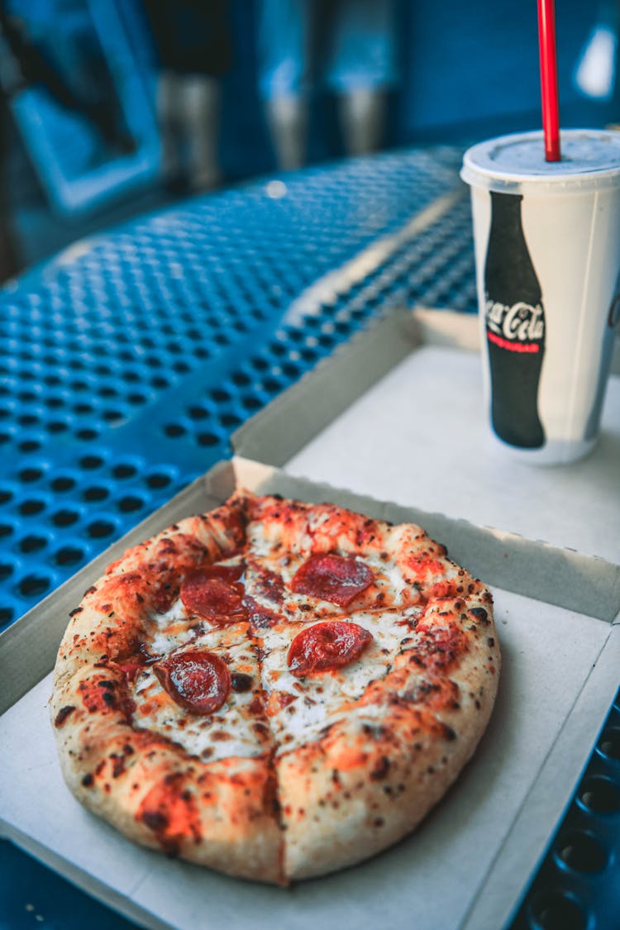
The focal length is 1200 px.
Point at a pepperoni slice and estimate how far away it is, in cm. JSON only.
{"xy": [327, 646], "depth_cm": 46.4}
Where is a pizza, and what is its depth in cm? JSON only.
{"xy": [274, 689], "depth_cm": 45.6}
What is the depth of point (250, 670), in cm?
46.2
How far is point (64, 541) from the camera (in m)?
0.550
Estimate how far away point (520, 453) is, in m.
0.583
